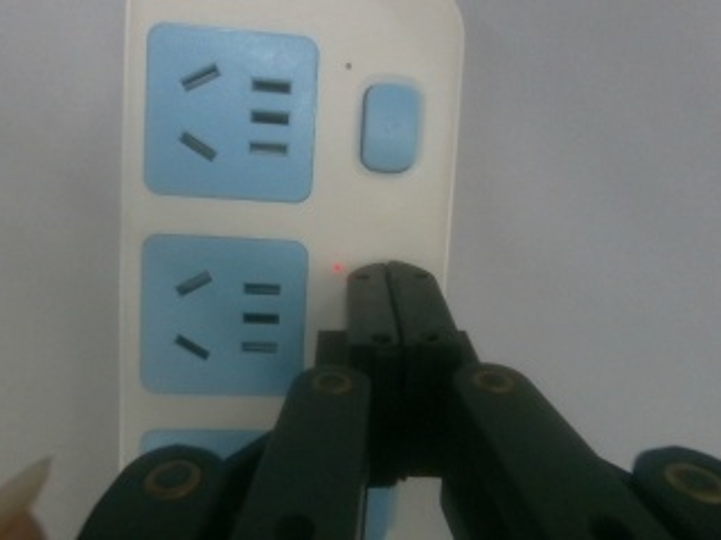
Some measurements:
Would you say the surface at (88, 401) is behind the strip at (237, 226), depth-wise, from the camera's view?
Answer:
yes
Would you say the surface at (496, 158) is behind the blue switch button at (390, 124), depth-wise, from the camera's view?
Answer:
yes
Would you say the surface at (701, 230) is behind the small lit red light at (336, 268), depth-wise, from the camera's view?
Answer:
yes
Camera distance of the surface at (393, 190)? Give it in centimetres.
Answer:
approximately 10.5 centimetres
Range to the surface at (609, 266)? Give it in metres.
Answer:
approximately 0.147 metres
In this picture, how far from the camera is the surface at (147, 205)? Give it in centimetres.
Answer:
approximately 9.9 centimetres
